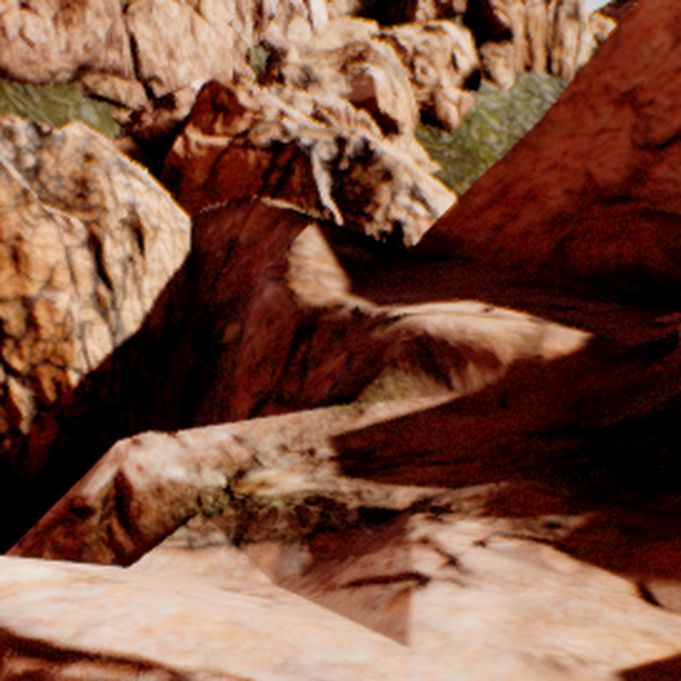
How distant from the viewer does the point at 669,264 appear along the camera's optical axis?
22.2 m

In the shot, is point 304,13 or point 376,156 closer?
point 376,156

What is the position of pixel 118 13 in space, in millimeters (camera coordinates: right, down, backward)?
(-9437, -13099, -35547)

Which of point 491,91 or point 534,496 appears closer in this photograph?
point 534,496

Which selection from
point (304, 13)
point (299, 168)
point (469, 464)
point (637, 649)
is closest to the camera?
point (637, 649)

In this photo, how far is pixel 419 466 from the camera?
12.4 metres

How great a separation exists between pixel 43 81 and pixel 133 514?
26.5 meters

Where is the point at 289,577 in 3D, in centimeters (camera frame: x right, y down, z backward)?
(-69, 314, -1021)

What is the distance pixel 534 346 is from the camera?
15.2m

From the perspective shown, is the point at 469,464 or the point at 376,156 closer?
the point at 469,464

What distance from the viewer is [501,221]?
26252mm

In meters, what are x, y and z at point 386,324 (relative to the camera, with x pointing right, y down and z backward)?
(0.81, -0.18, -16.43)

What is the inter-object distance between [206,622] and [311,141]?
25.7m

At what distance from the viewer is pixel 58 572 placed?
710 cm

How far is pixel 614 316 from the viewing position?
17183 millimetres

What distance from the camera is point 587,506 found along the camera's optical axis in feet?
32.9

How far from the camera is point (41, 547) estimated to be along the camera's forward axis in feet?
38.0

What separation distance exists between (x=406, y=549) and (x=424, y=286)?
1224 cm

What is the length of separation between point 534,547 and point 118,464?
21.3 ft

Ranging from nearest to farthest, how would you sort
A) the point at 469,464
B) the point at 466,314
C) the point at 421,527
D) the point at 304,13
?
the point at 421,527 → the point at 469,464 → the point at 466,314 → the point at 304,13

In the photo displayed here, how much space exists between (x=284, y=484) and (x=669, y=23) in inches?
756

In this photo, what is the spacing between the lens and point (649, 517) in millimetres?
9471

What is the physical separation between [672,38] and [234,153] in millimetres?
13683
